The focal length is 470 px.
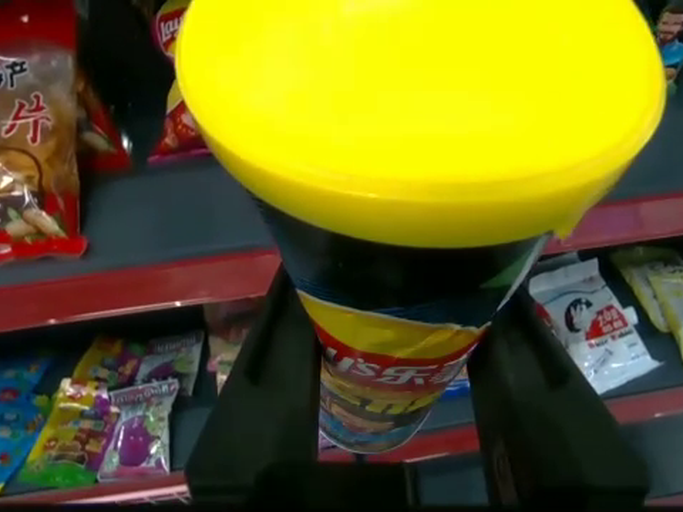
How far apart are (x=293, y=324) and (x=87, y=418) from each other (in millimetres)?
776

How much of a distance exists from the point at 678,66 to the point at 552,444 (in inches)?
23.34

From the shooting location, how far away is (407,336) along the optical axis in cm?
7.2

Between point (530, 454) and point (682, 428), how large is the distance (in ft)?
4.188

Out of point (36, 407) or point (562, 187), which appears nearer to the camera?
point (562, 187)

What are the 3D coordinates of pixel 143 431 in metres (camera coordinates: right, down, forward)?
(-0.293, 0.260, 0.688)

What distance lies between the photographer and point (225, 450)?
2.68 inches

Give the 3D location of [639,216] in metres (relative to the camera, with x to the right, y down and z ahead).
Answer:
(0.259, -0.034, 0.394)

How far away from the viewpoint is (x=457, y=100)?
0.171 feet

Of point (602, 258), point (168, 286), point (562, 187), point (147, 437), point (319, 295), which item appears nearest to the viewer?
point (562, 187)

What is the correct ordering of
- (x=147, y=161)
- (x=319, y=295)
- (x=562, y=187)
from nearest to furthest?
1. (x=562, y=187)
2. (x=319, y=295)
3. (x=147, y=161)

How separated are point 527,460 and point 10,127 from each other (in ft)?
1.626

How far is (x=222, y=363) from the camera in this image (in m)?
0.752

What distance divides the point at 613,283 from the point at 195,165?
0.752 metres

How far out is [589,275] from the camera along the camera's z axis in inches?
31.64

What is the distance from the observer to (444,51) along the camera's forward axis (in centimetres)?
5.5

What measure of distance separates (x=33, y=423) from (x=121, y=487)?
0.203 m

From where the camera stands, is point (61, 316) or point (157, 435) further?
point (157, 435)

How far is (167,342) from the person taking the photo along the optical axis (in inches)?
32.75

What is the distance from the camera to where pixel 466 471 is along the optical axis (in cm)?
101.0

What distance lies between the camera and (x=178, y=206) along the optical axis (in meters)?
0.445

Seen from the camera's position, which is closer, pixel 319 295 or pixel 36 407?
pixel 319 295

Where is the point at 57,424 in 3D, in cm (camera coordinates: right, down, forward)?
(-43.5, 25.9, 71.7)
